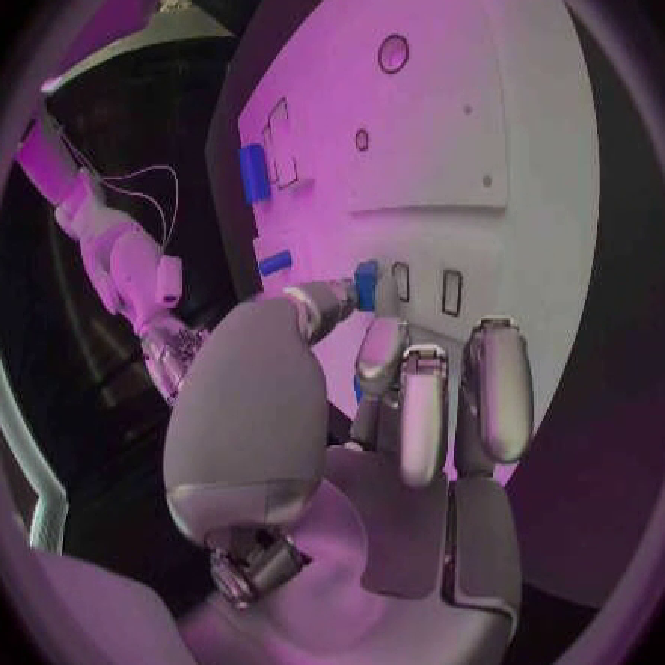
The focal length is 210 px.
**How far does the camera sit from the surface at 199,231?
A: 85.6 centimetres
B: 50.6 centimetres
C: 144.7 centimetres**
B

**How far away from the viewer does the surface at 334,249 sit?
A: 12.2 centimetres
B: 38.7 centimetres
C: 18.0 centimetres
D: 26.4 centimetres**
C

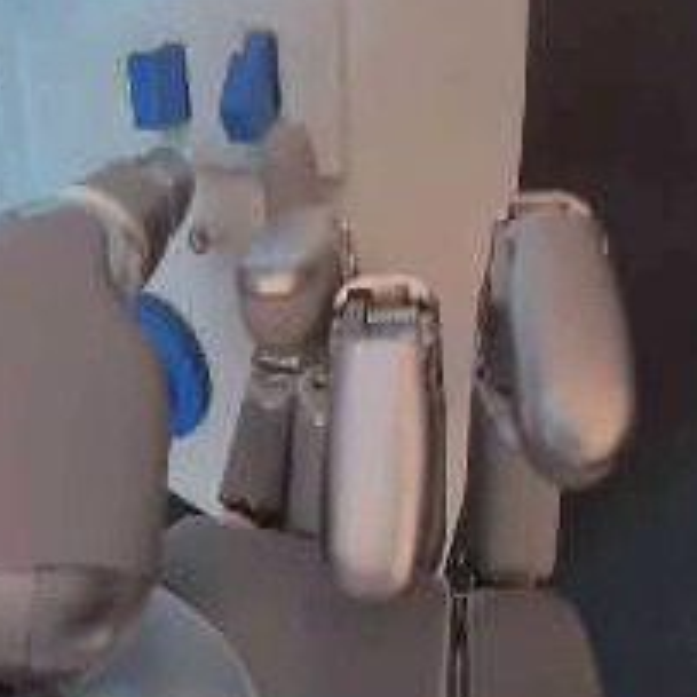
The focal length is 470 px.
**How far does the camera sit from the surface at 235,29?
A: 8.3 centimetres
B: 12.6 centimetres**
B

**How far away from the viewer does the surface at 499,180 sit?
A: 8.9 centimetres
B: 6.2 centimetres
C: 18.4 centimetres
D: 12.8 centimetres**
D

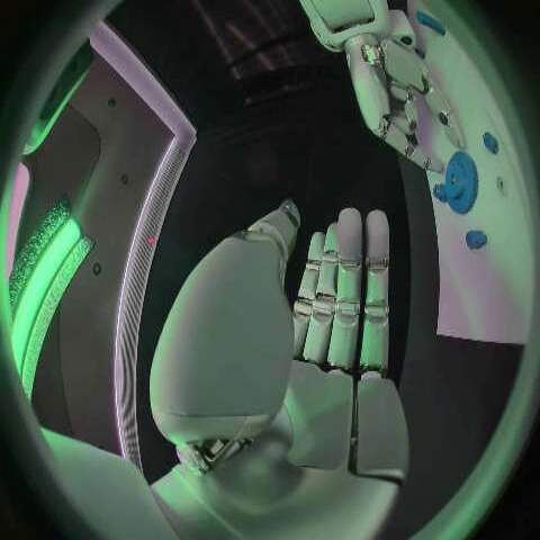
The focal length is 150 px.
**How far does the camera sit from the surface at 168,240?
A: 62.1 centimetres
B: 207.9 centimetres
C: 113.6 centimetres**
C

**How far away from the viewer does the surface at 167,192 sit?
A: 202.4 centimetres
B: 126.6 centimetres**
B

